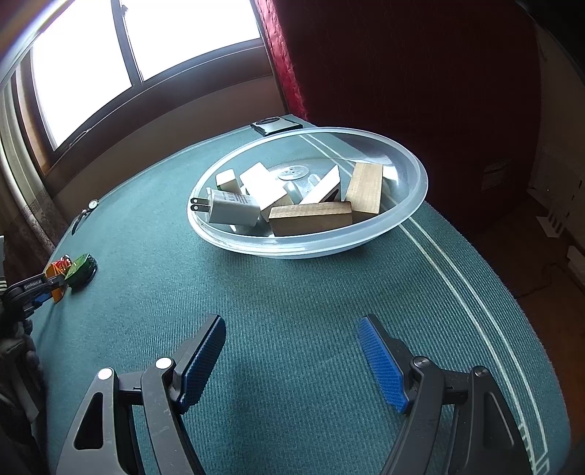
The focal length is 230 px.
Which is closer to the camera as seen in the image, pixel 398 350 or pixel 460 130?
pixel 398 350

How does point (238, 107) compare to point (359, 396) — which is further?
point (238, 107)

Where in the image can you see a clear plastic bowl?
(311,249)

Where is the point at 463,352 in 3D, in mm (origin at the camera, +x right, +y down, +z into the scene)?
(99, 56, 96)

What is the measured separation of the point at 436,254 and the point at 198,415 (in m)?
0.19

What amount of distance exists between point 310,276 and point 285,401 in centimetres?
8.3

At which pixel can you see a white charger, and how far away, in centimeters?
[230,208], 17.5 centimeters

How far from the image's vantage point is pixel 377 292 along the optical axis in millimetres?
136

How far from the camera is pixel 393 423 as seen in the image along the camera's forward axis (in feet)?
0.27

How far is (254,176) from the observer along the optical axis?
0.23 metres

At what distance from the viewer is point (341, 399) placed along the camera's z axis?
9.8 centimetres

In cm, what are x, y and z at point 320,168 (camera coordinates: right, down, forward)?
(3.1, -10.5, 25.5)

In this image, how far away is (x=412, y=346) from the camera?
0.11 m

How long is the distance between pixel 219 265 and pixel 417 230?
0.16 meters

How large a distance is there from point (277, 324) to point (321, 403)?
0.183ft

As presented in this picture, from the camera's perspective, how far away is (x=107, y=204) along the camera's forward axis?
1.295ft

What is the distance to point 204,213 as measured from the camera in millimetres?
175

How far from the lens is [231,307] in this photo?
0.486 ft

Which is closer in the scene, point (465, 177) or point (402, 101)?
point (402, 101)
